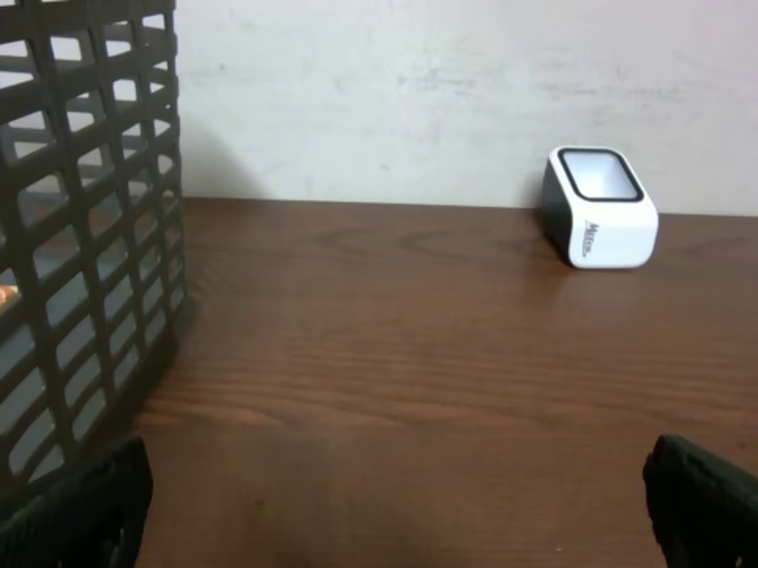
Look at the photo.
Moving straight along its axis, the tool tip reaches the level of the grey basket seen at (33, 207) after 10.9 cm.
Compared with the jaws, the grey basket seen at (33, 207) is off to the left.
